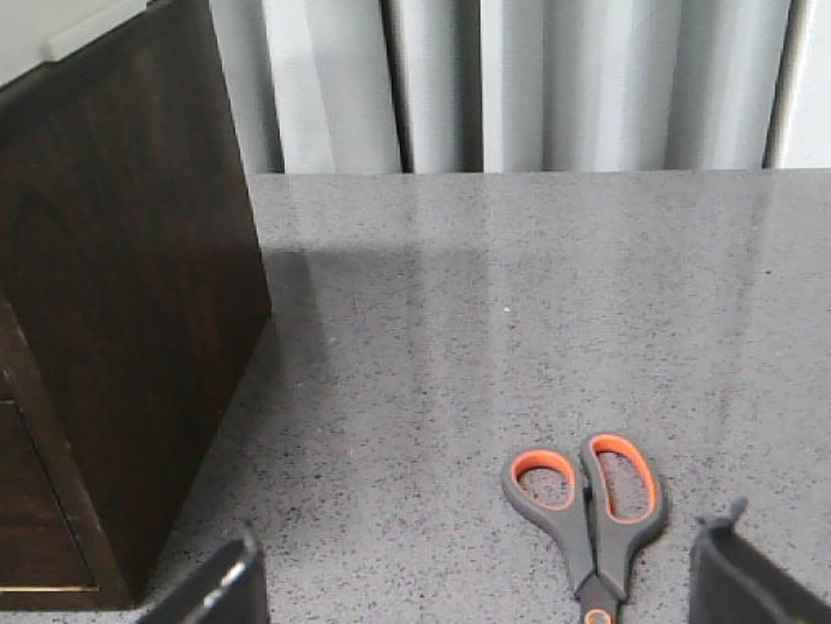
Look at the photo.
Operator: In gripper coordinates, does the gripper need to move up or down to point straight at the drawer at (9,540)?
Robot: Down
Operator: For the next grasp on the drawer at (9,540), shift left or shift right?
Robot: Left
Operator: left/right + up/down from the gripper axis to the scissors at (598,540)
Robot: Right: 2 inches, down: 5 inches
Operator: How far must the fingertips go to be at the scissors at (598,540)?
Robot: 10 inches
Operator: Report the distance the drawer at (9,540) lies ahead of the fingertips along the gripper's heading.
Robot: 7 inches
